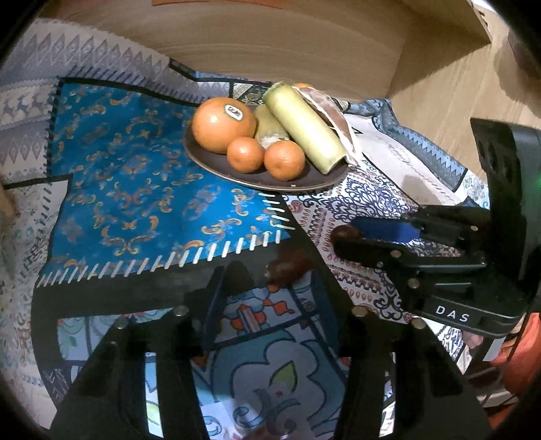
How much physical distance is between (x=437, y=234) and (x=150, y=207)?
23.3 cm

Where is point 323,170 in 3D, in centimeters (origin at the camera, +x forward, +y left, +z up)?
(19.0, -5.0, 4.5)

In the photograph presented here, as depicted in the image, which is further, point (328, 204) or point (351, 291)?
point (328, 204)

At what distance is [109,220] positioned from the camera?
0.14m

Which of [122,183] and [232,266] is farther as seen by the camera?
[122,183]

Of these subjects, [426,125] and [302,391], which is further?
[426,125]

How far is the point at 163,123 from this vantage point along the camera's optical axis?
219 mm

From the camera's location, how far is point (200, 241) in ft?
0.46

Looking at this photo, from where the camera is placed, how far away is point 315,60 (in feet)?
0.97

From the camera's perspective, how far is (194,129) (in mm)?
181

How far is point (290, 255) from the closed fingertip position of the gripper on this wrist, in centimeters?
2.2

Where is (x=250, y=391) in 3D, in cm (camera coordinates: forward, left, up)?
(7.5, 1.0, -8.5)

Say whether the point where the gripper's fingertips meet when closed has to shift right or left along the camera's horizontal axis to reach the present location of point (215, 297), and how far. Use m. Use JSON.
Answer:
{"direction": "left", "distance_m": 0.025}

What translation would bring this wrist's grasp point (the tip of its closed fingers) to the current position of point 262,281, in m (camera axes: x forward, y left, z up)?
(-0.003, 0.005, -0.006)

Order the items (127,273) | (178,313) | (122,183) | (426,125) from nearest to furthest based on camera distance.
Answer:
(178,313)
(127,273)
(122,183)
(426,125)

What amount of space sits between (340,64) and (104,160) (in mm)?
431

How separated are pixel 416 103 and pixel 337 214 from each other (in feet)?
1.28

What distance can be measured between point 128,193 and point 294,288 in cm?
16.4

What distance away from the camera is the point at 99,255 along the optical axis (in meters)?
0.11

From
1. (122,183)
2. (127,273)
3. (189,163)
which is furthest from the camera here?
(189,163)

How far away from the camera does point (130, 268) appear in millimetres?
112

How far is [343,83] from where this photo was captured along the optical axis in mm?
351

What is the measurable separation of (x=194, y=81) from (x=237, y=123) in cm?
16.6

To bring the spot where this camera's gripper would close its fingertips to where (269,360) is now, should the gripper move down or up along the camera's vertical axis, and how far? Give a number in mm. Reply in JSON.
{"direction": "down", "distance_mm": 39}

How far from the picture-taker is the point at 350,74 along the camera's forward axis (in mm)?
335

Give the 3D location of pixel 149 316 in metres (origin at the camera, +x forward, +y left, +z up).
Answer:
(0.092, 0.068, -0.055)

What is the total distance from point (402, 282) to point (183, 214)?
158mm
